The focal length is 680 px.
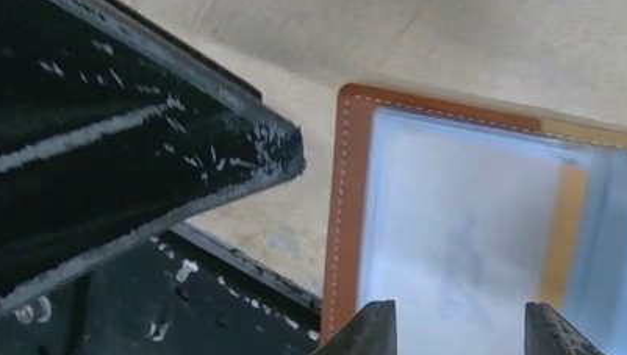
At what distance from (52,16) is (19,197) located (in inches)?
1.24

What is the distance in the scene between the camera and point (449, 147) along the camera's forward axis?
0.581 feet

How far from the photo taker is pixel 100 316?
0.903 ft

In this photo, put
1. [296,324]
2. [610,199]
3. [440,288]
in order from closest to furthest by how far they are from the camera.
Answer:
[610,199] < [440,288] < [296,324]

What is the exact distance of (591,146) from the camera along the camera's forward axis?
15.7cm

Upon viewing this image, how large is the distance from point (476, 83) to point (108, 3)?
89 mm

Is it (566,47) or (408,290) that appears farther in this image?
(408,290)

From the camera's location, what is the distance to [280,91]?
211 millimetres

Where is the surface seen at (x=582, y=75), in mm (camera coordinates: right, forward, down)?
(66, 160, -26)

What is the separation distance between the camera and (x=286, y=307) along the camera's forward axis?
230mm

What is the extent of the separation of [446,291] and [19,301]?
105 millimetres

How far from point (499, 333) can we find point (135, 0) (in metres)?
0.153

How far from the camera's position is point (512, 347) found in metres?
0.178

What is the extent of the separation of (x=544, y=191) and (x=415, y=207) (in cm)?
3.8

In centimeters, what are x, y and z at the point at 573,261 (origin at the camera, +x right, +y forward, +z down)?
(6.6, 16.4, 2.1)

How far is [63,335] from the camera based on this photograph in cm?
27.9

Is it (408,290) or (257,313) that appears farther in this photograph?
(257,313)

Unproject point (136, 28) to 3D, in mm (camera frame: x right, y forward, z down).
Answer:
(-30, 130, -26)

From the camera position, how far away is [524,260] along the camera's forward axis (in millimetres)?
171

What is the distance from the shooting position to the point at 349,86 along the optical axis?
196 millimetres

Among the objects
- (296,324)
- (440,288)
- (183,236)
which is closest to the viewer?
(440,288)

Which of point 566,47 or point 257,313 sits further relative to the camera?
point 257,313

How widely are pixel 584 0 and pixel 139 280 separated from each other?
18.2cm
